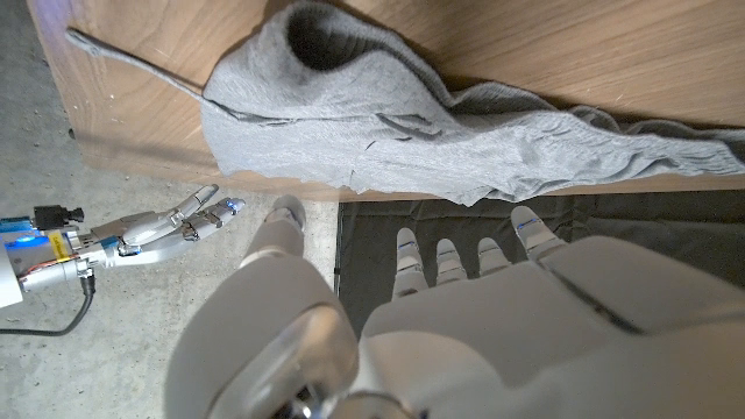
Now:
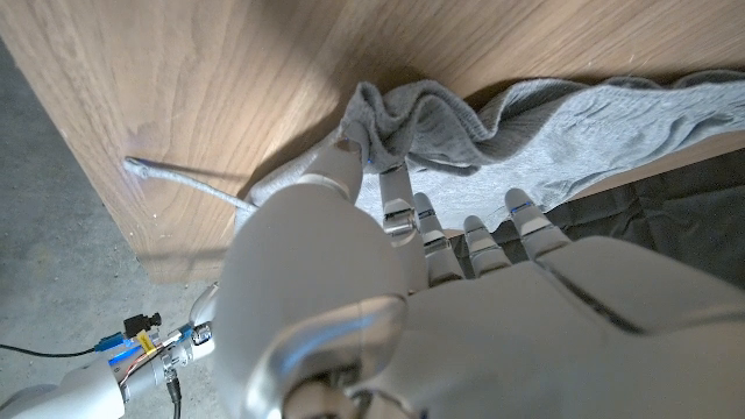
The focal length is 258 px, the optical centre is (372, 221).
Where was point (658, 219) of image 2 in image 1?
[579, 230]
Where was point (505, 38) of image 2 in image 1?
[532, 44]
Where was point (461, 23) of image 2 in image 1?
[501, 16]
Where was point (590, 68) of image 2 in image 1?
[587, 94]
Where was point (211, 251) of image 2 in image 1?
[167, 151]
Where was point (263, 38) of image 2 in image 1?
out of view
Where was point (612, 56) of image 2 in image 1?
[607, 90]
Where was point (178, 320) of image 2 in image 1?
[114, 211]
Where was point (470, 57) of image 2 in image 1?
[497, 49]
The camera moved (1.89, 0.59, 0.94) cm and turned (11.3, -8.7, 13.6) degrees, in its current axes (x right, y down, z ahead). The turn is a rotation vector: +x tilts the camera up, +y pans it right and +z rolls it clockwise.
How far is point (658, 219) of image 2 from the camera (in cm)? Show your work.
Match in image 1: (579, 230)
Lens distortion: small
With the camera's turn undone = (579, 230) rotated by (-11.3, 8.7, -13.6) degrees = (657, 224)
Disparity in y = 224 - 219 = 5 px, too small to triangulate
Estimated depth ~ 44.1 cm
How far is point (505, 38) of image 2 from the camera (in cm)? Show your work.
Match in image 1: (532, 44)
Lens distortion: small, but non-square pixels can throw off triangulation
Estimated depth ~ 13.2 cm
